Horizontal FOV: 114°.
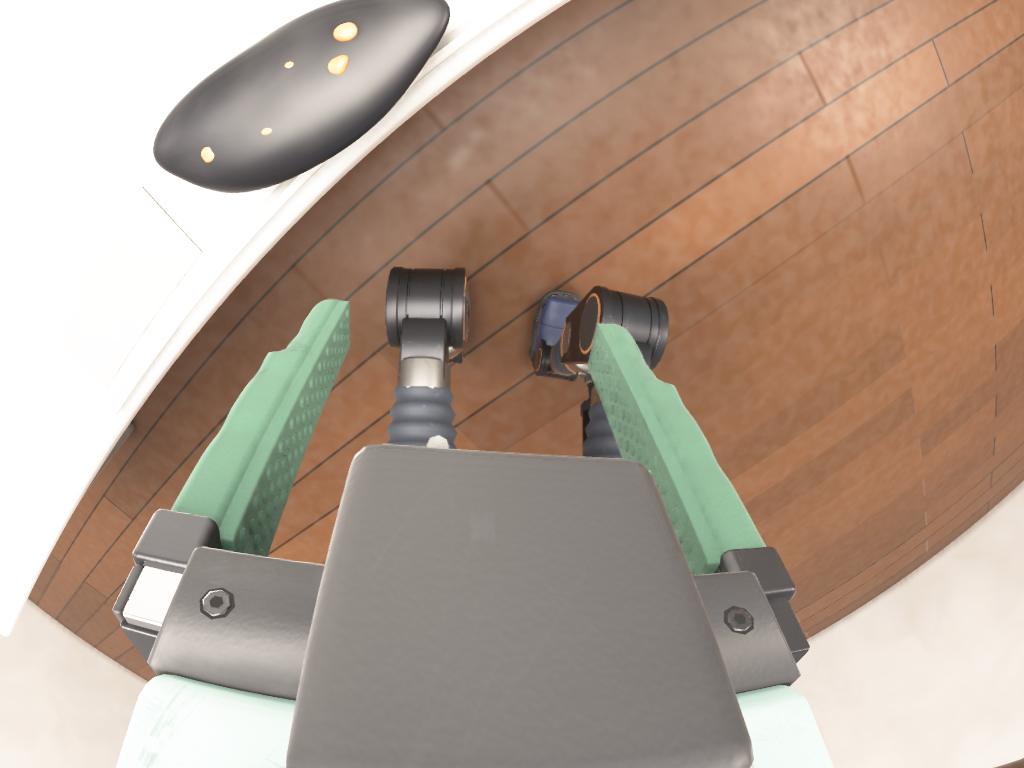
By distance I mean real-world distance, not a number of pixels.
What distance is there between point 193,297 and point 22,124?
212 millimetres

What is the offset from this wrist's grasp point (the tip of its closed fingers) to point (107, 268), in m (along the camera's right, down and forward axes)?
(-0.283, -0.068, 0.122)

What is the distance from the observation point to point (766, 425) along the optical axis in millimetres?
1369

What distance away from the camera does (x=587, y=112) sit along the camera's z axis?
36.46 inches

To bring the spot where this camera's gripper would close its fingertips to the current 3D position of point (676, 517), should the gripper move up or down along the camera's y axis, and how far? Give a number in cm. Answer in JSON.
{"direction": "down", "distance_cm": 4.3}

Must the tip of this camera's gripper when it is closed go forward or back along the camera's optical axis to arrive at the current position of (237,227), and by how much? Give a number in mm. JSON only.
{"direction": "forward", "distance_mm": 123}

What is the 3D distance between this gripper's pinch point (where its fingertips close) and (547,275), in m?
0.969

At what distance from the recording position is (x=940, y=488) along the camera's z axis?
164.4cm

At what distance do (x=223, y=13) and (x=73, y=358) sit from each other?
0.991ft

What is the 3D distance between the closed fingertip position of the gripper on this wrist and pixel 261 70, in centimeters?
20.0

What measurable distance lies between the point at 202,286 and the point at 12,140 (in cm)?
21.8

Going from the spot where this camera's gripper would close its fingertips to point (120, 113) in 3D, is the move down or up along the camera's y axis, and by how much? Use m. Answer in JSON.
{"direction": "up", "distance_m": 0.163}

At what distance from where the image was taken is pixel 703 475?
10.3 centimetres

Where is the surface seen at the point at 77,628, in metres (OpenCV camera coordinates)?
(-2.402, 1.352, 1.897)

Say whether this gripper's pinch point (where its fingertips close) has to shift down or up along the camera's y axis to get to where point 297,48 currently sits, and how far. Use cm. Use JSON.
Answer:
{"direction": "up", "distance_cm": 16.0}

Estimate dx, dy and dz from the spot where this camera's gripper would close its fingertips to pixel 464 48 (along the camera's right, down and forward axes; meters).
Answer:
(-0.015, -0.181, 0.091)

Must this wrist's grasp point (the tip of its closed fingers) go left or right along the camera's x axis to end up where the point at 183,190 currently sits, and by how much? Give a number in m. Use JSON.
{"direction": "left", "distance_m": 0.202}

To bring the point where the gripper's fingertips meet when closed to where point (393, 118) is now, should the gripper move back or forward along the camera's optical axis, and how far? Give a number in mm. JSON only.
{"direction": "forward", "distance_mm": 114}

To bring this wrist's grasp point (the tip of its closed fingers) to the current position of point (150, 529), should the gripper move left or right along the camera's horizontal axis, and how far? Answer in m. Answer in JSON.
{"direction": "left", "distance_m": 0.045}

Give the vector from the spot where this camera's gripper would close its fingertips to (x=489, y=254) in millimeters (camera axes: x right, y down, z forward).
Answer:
(-35, -260, 907)
